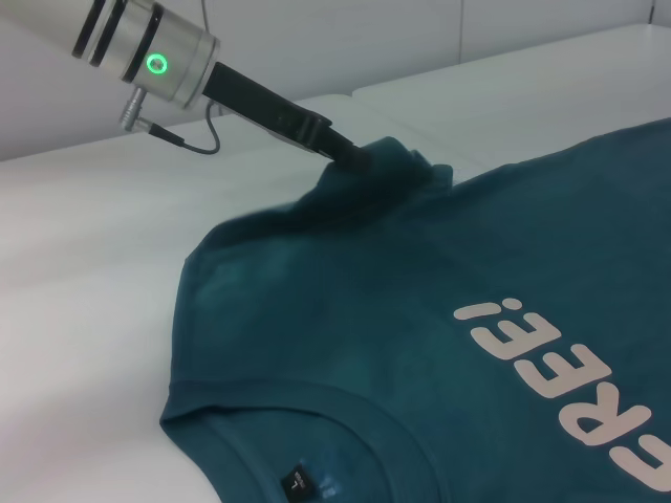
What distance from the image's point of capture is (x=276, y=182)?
0.66 metres

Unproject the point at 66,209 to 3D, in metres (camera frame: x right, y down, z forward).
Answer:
(-0.269, -0.045, 0.627)

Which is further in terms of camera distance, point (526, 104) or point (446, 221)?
point (526, 104)

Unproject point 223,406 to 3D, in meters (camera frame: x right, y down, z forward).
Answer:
(-0.071, 0.091, 0.383)

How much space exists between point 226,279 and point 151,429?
0.490 ft

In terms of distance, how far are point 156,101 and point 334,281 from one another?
0.46m

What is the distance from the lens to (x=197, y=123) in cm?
82.2

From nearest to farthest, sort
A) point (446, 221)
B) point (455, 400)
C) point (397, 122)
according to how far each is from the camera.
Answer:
1. point (455, 400)
2. point (446, 221)
3. point (397, 122)

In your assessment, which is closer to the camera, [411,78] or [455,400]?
[455,400]

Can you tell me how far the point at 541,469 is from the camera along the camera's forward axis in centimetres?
33.4

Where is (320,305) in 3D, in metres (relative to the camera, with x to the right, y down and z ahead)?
(-0.016, 0.038, 0.471)

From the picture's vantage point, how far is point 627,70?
91.8 centimetres

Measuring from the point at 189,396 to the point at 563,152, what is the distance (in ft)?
1.56

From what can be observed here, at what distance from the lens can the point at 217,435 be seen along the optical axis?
36.7 cm

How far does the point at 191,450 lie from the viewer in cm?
36.0

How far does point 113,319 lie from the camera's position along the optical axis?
18.53 inches

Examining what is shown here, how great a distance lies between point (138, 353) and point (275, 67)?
55.5 centimetres

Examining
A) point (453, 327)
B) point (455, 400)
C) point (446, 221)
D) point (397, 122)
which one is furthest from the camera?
point (397, 122)

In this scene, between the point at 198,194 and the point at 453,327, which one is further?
the point at 198,194

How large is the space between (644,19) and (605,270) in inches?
33.22

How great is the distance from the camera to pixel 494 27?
3.331 ft

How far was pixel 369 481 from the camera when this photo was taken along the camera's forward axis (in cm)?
33.4

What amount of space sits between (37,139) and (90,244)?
29.2cm
